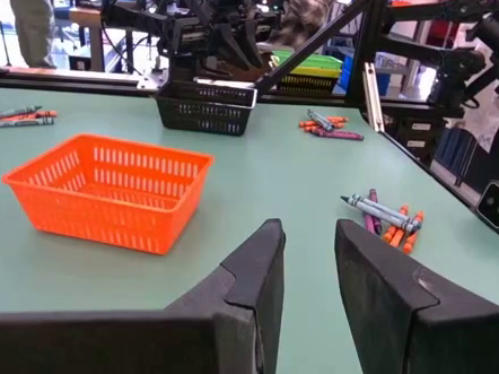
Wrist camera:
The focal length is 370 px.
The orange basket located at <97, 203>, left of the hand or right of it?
Hmm, left.
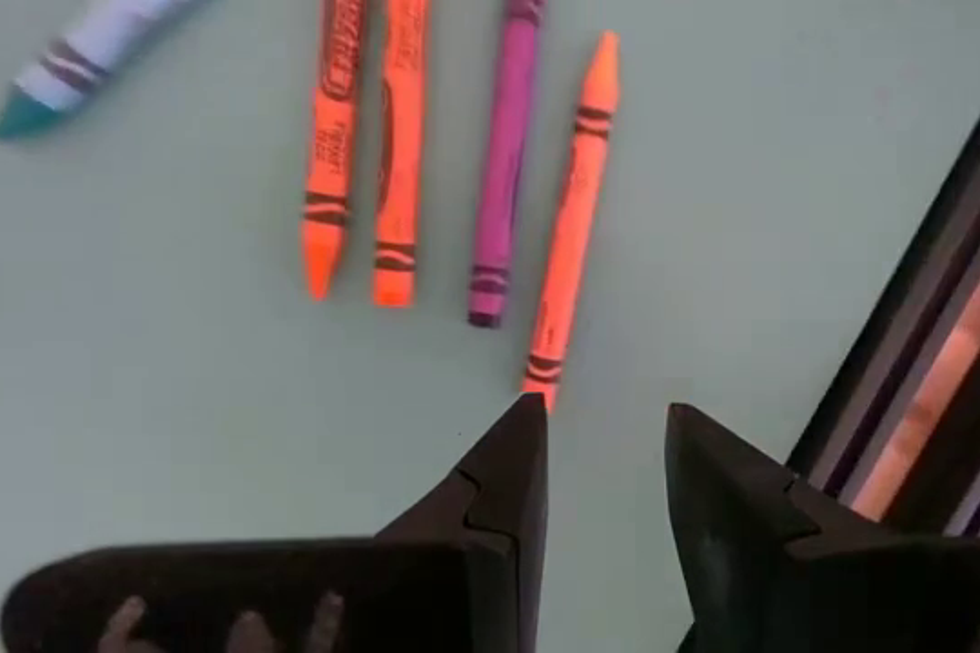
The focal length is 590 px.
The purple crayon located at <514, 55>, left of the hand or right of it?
Hmm, left.
